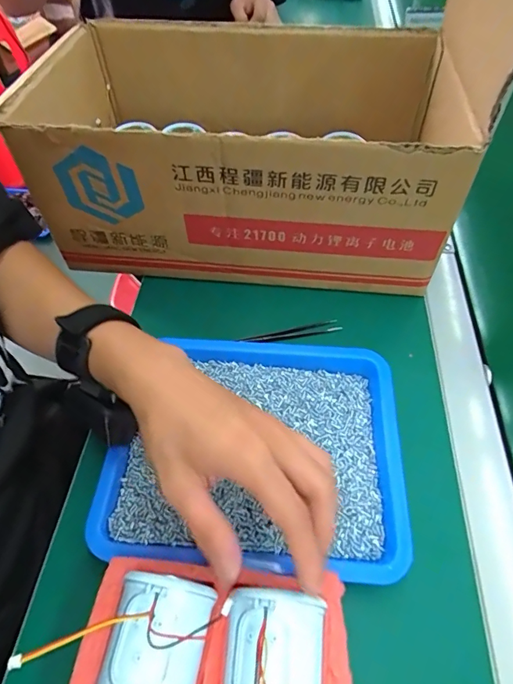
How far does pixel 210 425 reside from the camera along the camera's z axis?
0.244m

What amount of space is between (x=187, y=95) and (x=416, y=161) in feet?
1.180

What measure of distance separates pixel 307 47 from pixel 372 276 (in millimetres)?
258

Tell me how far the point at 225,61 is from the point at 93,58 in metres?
0.148

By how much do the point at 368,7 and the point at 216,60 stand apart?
68.3 centimetres

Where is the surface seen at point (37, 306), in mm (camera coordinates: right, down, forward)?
(-169, -29, 339)

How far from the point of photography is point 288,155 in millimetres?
320

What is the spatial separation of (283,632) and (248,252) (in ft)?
0.966

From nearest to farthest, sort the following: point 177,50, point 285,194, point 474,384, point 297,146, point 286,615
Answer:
1. point 286,615
2. point 297,146
3. point 285,194
4. point 177,50
5. point 474,384

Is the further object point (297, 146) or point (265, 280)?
point (265, 280)

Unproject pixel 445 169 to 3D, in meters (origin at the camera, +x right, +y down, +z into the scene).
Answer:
(0.142, -0.130, 0.317)

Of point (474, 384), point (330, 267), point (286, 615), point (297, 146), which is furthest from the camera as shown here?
point (474, 384)

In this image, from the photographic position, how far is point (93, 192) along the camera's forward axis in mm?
377

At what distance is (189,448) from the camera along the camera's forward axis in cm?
24.4

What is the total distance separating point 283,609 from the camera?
0.247 m

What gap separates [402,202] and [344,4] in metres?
0.854

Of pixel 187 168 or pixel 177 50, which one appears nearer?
pixel 187 168

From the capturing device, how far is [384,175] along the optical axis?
326 millimetres

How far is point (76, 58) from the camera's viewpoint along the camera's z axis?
1.552ft

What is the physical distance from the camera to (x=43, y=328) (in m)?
0.341

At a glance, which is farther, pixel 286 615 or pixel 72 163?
pixel 72 163

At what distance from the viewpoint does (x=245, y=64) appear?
0.470 meters

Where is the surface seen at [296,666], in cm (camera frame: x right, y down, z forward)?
(2.0, 16.1, 23.5)
